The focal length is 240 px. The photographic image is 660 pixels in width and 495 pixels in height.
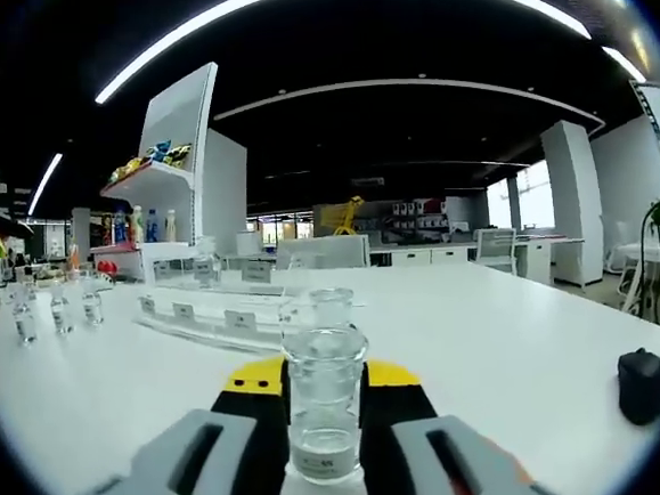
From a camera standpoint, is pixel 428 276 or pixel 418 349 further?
pixel 428 276

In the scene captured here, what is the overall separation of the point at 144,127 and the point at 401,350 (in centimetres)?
210.5

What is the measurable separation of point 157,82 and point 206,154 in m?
1.29

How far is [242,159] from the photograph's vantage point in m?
3.67

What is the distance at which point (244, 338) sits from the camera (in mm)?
294

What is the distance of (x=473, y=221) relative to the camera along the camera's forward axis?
465.5 centimetres

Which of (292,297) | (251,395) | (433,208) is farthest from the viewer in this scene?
(433,208)

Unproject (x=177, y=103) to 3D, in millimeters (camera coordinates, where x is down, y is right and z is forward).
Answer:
(-965, -1022, 1155)

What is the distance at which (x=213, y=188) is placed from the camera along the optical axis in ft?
9.83

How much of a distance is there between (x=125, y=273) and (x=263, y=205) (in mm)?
5087

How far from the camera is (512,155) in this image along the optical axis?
378.6 cm

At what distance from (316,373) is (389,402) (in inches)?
1.22

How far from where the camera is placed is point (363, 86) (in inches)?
95.78

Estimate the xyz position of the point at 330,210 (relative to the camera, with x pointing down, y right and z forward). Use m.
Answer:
(-0.435, 0.001, 2.805)

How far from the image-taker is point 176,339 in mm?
298

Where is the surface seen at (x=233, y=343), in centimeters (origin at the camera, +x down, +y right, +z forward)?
(13.4, -13.3, 29.4)

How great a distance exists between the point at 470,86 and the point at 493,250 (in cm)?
198.0

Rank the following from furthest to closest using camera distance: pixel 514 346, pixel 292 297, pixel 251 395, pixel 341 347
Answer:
pixel 292 297, pixel 514 346, pixel 341 347, pixel 251 395

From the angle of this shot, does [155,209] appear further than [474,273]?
Yes

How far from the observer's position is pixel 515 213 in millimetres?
3988

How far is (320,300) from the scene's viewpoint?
202mm

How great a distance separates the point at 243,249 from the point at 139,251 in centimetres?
205.3

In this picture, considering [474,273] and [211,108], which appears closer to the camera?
[474,273]
